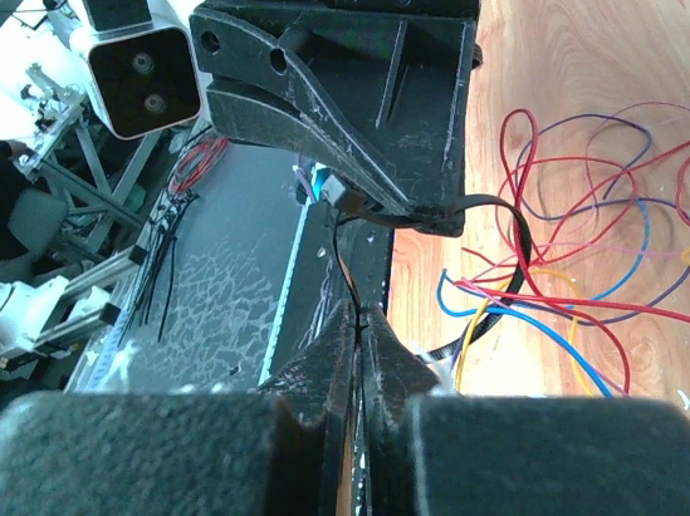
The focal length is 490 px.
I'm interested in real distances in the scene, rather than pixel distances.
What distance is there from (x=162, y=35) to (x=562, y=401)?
0.700 feet

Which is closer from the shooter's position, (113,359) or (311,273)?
(311,273)

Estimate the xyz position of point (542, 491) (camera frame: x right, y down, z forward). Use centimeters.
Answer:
(1.2, 1.4, 3.0)

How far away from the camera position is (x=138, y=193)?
3826 millimetres

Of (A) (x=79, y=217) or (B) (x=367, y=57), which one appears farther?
(A) (x=79, y=217)

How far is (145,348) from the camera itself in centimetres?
62.9

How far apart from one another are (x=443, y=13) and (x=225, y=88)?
0.279 feet

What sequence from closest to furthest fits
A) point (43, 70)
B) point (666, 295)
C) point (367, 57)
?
point (367, 57)
point (666, 295)
point (43, 70)

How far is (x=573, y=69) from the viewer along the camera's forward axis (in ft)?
1.27

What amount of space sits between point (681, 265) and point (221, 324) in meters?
0.42

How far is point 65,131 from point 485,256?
3375 mm

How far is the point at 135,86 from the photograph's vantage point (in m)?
0.20

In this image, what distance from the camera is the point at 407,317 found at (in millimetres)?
362

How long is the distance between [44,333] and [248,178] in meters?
0.49

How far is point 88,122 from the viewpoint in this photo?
3496 millimetres

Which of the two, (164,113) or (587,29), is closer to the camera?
(164,113)

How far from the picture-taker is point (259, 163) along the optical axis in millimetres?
714

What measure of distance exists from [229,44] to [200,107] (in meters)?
0.06

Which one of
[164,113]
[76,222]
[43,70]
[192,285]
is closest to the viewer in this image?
[164,113]

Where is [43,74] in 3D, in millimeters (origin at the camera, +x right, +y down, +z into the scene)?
(-1959, -1193, 3186)

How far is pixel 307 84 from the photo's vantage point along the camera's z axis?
0.15 metres

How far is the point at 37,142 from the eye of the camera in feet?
10.03

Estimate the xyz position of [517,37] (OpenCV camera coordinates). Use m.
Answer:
(0.168, -0.216, 0.464)
